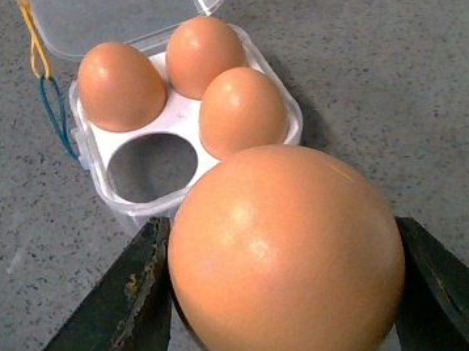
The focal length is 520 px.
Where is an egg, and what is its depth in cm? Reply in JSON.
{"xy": [286, 253], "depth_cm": 7.9}
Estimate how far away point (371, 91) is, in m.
0.299
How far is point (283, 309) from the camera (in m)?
0.077
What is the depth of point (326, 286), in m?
0.078
